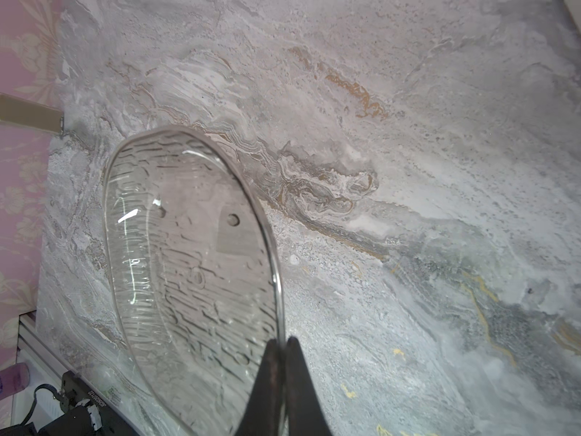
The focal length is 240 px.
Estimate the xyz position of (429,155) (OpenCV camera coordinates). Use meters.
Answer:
(0.115, -0.049, 0.207)

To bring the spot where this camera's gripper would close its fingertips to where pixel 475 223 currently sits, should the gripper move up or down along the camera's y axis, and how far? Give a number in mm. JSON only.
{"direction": "up", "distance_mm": 45}

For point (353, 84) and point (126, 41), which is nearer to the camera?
point (353, 84)

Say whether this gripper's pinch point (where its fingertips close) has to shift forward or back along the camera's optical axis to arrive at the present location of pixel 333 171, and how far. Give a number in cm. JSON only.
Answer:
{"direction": "forward", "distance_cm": 14.3}

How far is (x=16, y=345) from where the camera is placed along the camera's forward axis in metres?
0.537

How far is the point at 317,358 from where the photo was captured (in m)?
0.252

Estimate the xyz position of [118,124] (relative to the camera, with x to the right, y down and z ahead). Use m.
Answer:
(-0.269, -0.137, 0.368)

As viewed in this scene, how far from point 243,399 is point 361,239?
15.9 cm

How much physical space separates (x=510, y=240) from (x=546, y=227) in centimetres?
2.2

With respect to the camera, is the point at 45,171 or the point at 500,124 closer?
the point at 500,124

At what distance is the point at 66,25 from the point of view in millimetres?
420

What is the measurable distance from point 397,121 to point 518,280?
0.146 meters

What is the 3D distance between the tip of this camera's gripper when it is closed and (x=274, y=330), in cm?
0.9

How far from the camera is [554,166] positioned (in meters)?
0.178

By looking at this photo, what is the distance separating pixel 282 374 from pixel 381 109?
0.214m

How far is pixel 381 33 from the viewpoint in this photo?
8.57 inches

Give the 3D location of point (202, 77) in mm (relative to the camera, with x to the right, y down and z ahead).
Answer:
(-111, -164, 299)

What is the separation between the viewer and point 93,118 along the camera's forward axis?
0.394 metres

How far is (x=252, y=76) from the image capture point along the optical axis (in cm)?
27.0

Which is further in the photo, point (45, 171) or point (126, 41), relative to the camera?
point (45, 171)

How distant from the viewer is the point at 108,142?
1.245ft

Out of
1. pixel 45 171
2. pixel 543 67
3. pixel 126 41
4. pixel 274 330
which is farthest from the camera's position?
pixel 45 171

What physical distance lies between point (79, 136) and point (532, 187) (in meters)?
0.603

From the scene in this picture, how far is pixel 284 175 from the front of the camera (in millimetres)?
259

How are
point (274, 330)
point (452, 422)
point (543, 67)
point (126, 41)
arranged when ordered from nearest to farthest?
point (274, 330)
point (543, 67)
point (452, 422)
point (126, 41)

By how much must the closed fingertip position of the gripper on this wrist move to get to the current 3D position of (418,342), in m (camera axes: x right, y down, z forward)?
(0.113, 0.051, 0.120)

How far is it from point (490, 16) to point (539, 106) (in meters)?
0.074
